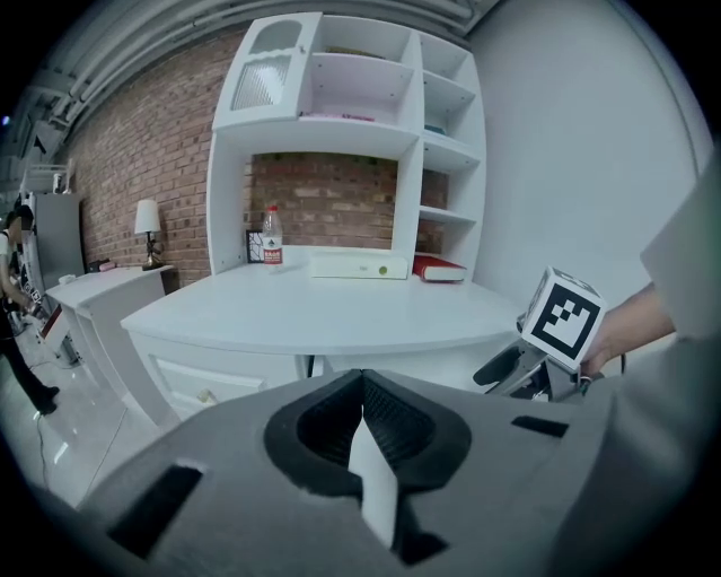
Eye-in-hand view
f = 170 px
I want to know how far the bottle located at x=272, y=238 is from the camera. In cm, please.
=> 50.1 centimeters
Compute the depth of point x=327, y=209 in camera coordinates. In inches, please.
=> 30.2 inches
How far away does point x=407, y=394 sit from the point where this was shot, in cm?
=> 7.3 centimeters
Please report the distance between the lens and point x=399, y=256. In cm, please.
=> 60.9 centimeters
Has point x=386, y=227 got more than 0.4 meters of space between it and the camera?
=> yes
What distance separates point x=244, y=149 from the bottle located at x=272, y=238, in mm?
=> 479 millimeters
